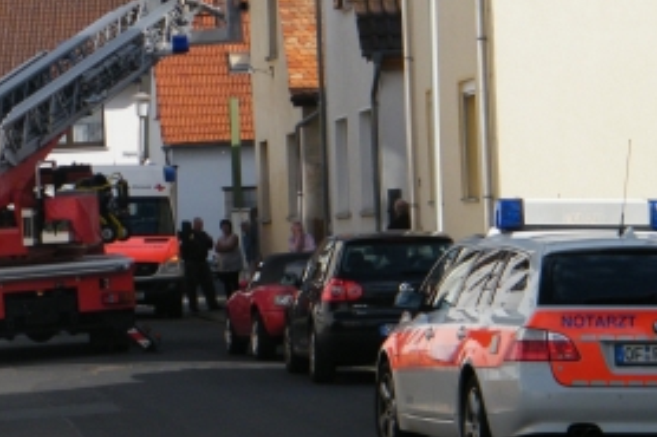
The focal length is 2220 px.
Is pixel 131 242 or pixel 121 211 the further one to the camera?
pixel 131 242

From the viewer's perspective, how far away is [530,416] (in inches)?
516

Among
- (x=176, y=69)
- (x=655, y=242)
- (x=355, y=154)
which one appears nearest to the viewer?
(x=655, y=242)

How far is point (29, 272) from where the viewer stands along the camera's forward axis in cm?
2740

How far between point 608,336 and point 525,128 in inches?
554

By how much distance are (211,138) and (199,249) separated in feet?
65.7

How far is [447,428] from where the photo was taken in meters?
14.4

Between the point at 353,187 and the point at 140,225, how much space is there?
5366mm

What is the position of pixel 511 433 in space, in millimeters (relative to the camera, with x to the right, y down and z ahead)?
(1089, 1280, 13267)

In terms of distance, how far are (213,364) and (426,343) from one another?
38.5ft

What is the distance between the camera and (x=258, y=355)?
2719 centimetres

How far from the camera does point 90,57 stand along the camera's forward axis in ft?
96.9

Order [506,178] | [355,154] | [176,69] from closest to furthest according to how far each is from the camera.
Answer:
[506,178], [355,154], [176,69]

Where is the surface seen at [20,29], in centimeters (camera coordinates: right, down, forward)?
(-1037, -636, 7423)

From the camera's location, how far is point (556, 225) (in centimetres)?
1640

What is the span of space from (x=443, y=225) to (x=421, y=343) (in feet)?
48.8

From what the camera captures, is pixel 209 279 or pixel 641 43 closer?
pixel 641 43

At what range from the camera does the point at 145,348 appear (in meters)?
29.4

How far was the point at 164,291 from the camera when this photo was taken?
129ft

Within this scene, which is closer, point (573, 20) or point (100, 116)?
point (573, 20)

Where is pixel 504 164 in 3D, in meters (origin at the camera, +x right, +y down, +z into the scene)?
(2.14, -0.66, 27.01)

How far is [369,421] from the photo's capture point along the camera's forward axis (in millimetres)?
18403

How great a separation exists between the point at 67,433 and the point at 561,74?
1067cm
